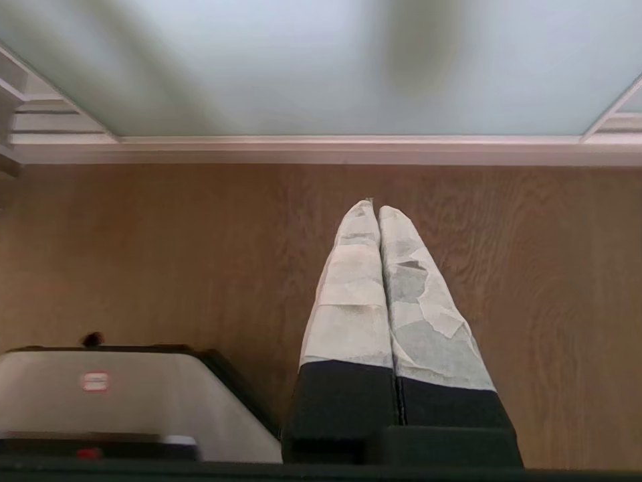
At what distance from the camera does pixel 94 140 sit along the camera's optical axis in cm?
82.5

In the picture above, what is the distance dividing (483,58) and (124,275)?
0.714 meters

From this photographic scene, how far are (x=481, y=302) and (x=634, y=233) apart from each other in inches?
12.41

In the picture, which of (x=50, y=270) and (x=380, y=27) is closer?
(x=380, y=27)

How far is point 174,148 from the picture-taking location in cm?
82.0

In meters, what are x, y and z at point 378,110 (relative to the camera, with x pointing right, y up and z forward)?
(0.090, 0.202, 0.668)

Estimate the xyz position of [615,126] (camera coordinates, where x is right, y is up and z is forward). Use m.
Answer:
(0.493, 0.192, 0.700)

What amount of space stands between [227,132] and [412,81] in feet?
1.126

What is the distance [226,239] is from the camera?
2.709 ft

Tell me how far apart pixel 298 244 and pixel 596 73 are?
530 mm

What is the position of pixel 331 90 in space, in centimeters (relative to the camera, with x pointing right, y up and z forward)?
(1.5, 21.8, 62.3)

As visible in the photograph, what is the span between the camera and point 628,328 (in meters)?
0.737

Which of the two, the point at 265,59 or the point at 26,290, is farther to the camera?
the point at 26,290

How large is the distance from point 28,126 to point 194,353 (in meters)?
0.626

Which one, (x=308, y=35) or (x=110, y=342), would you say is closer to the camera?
(x=308, y=35)

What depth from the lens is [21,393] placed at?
1.772ft

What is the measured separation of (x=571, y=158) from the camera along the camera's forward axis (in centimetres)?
77.4

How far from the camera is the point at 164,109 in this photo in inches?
27.57

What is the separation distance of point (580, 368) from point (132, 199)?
0.890m

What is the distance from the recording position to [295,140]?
2.542 feet

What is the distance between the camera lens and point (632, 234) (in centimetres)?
76.7
